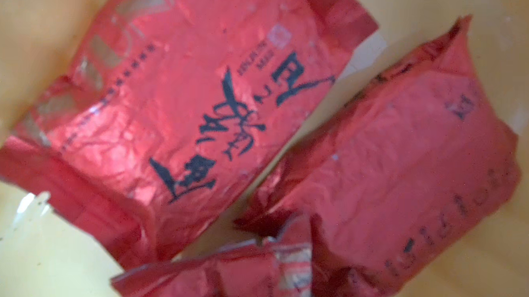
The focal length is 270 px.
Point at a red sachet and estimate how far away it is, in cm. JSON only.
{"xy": [406, 169], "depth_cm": 8.0}
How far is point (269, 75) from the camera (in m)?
0.07
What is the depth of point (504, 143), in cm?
8.5
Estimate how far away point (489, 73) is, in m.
0.10
